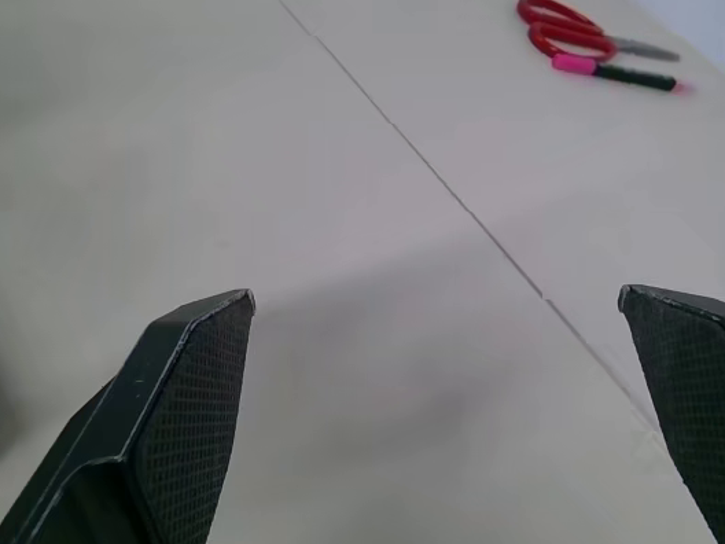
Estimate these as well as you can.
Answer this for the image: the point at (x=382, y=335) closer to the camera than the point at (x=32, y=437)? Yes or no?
No.
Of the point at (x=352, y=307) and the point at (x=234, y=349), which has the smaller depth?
The point at (x=234, y=349).
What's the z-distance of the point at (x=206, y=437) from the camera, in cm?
About 7.6 centimeters.
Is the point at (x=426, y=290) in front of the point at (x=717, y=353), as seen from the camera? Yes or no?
No.
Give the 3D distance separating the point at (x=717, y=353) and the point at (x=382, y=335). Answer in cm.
About 16.3 centimeters.
